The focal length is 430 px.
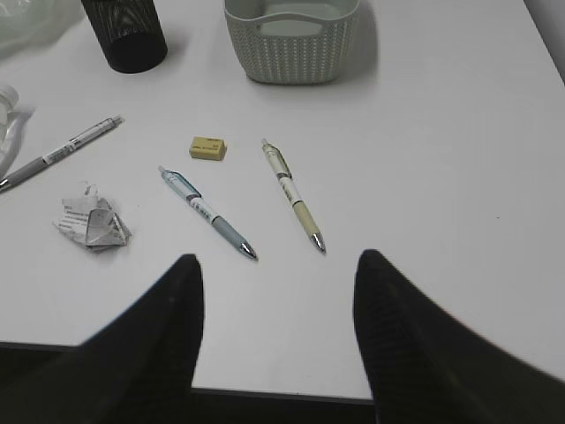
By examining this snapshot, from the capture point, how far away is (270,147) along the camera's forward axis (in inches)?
17.63

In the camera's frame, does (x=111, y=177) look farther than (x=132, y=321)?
Yes

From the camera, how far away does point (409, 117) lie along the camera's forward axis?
47.3 centimetres

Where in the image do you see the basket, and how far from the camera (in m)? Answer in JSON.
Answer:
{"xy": [290, 40], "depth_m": 0.450}

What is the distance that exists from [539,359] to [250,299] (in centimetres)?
21.8

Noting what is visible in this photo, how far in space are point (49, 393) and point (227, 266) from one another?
313 mm

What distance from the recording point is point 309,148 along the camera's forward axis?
0.45m

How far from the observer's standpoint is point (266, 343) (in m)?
0.33

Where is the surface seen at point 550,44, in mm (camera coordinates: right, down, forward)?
(336, -191, 551)

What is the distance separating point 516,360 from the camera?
0.07 meters

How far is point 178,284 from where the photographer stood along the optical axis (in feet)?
0.32

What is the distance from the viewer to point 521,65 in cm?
51.6

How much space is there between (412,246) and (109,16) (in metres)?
0.41

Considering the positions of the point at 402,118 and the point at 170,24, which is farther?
the point at 170,24

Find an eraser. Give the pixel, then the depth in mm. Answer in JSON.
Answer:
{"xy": [207, 147], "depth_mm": 445}

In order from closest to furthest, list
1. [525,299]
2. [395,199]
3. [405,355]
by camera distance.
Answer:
[405,355] → [525,299] → [395,199]

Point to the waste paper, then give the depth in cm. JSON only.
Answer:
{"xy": [91, 223], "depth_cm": 37.3}

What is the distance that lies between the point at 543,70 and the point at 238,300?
44.0 cm

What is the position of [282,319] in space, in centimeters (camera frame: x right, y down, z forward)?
(-0.1, 9.7, 34.2)

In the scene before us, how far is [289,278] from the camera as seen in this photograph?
1.189 ft
